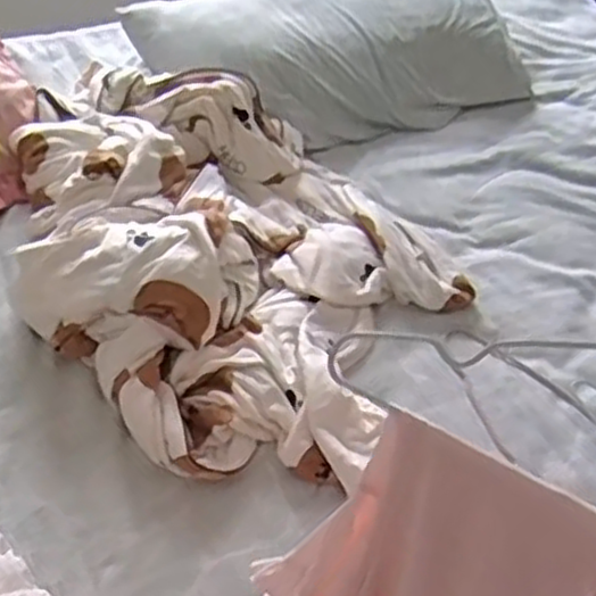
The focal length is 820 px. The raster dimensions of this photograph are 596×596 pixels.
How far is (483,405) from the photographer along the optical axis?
1.126 m

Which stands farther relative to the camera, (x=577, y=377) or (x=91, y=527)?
(x=577, y=377)

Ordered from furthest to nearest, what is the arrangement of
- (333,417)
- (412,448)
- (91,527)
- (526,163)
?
(526,163) → (333,417) → (91,527) → (412,448)

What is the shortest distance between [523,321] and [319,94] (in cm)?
55.3

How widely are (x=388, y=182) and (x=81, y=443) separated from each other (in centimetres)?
73.7

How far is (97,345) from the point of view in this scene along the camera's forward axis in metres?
1.042

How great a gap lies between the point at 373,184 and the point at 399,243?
0.201m

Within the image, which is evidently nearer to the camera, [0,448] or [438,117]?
[0,448]

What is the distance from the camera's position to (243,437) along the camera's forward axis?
0.986 m

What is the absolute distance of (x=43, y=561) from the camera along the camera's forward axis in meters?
0.854

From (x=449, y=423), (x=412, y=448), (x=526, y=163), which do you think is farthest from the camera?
(x=526, y=163)

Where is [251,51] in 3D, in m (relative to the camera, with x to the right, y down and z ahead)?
(-0.087, -0.408, 1.480)

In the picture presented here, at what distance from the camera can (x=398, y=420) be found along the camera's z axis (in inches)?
20.75

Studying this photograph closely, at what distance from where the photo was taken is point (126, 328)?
3.379 ft

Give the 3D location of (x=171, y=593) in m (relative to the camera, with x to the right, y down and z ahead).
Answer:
(-0.134, 0.316, 0.837)

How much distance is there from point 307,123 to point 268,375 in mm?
610

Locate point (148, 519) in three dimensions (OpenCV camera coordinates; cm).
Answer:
(-17.2, 25.5, 90.9)

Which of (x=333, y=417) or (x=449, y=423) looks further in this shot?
(x=449, y=423)

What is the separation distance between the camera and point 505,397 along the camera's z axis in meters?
1.134

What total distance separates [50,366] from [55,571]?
293 millimetres

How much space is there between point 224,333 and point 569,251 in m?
0.617

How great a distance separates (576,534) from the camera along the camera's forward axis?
1.613ft

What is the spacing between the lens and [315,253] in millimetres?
1212
